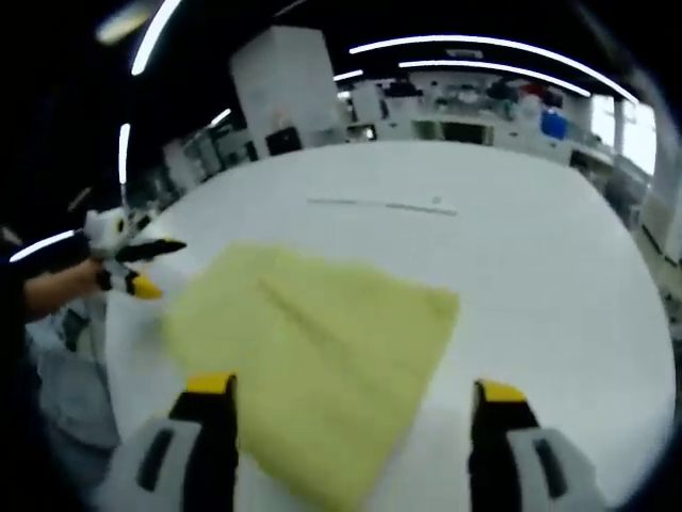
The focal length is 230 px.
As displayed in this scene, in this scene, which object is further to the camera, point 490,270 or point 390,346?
point 490,270

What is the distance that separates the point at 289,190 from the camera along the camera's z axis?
553 mm

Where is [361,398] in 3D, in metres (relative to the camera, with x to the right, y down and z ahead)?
(0.009, 0.091, 0.148)

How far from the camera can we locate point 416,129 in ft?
5.899

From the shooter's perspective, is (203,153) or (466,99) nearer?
(466,99)

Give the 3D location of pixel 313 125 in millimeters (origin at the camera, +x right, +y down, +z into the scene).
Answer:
(-447, -1848, 2287)

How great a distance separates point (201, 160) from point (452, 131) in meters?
5.053

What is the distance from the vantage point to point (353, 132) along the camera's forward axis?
2583 millimetres

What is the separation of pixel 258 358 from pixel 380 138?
2.327 metres

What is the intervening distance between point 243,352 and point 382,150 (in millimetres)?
754

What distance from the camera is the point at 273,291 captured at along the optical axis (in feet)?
0.839

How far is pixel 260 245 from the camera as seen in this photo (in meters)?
0.352

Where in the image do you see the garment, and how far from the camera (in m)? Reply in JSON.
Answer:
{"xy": [320, 330], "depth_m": 0.202}

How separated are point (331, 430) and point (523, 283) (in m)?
0.235

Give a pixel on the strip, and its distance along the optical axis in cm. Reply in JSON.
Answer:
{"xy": [384, 205], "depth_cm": 37.2}

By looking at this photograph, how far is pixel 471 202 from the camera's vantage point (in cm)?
33.2

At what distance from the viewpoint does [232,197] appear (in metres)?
0.678

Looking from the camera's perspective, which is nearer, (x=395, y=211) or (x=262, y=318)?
(x=262, y=318)

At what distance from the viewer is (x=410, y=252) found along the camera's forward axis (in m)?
0.265
